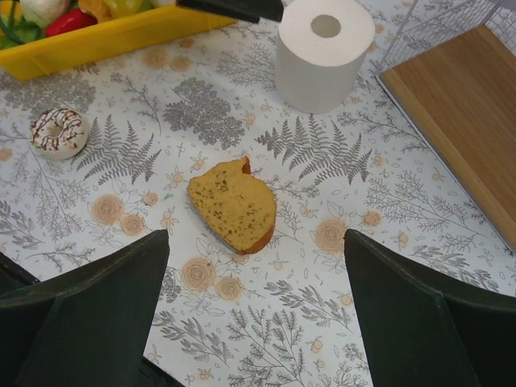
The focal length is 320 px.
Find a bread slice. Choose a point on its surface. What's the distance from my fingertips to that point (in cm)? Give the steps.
Where the fingertips would meet: at (255, 237), depth ~ 14.9 cm
Bread slice: at (235, 201), depth ~ 38.2 cm
Ahead = object depth - fingertip depth = 38.2 - 14.9 = 23.3 cm
Right of the fingertips ~ -2.6 cm
Down from the fingertips ~ -1.3 cm
Distance = sqrt(ahead**2 + right**2 + down**2) = sqrt(23.3**2 + (-2.6)**2 + (-1.3)**2) = 23.5 cm
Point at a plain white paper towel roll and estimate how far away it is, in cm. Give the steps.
Position in the image: (326, 35)
Edges: (276, 51), (363, 59)
Size in pixels = sqrt((363 - 276)**2 + (59 - 51)**2) = 87 px
True size ~ 10.1 cm
Distance from the camera = focal length * true size / size in pixels = 320 * 10.1 / 87 = 37.1 cm
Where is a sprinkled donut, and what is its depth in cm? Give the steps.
Position in the image: (60, 132)
Edges: (39, 153), (79, 113)
Size in pixels = sqrt((79 - 39)**2 + (153 - 113)**2) = 57 px
True size ~ 7.2 cm
Distance from the camera = focal length * true size / size in pixels = 320 * 7.2 / 57 = 40.4 cm
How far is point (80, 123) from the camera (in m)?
0.415
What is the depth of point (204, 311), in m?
0.370
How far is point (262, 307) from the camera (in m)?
0.370
